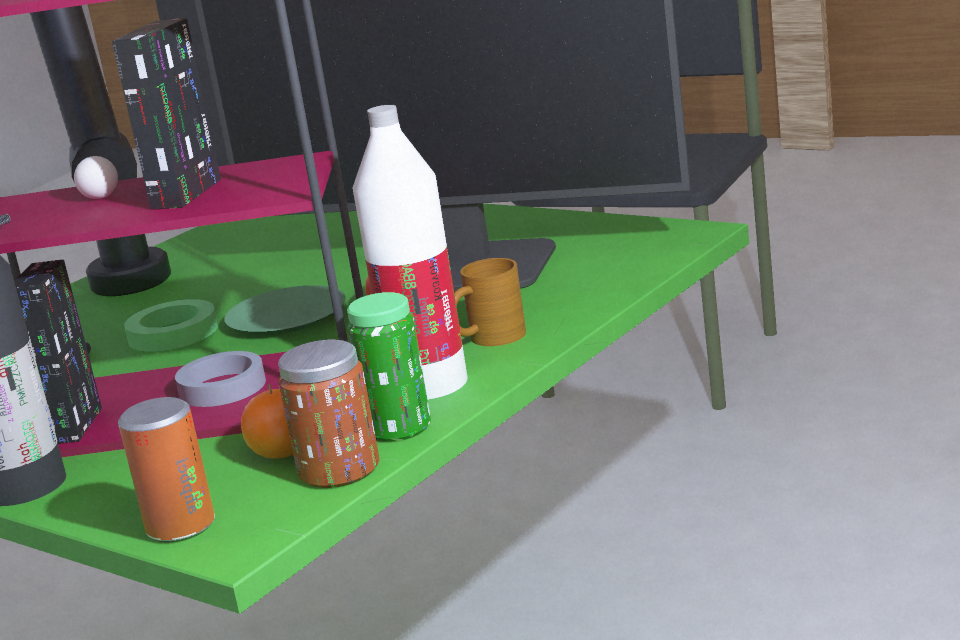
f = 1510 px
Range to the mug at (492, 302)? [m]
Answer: Approx. 1.72 m.
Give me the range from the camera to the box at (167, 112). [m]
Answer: Approx. 1.54 m.
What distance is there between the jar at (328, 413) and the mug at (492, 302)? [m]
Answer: Approx. 0.35 m.
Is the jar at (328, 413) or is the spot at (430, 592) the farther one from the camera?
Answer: The spot at (430, 592).
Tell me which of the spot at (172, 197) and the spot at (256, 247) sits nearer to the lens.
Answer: The spot at (172, 197).
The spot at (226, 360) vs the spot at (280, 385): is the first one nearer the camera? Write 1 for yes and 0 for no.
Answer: 0
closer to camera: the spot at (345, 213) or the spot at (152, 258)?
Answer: The spot at (345, 213).
